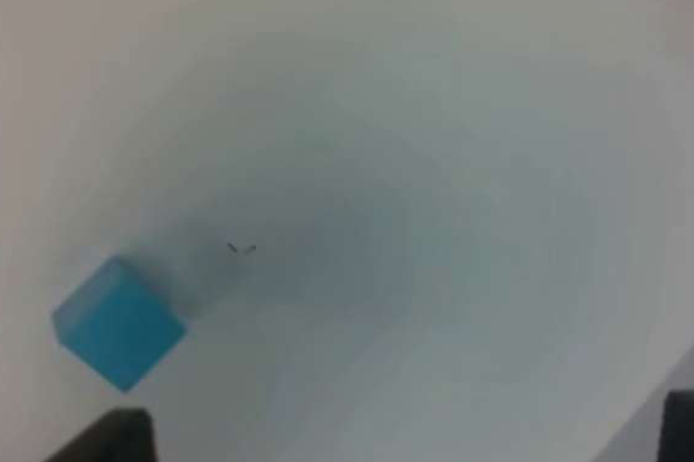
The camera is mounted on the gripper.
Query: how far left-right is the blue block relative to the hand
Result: 4.5 inches left.
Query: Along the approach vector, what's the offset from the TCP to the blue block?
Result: 7.9 inches.
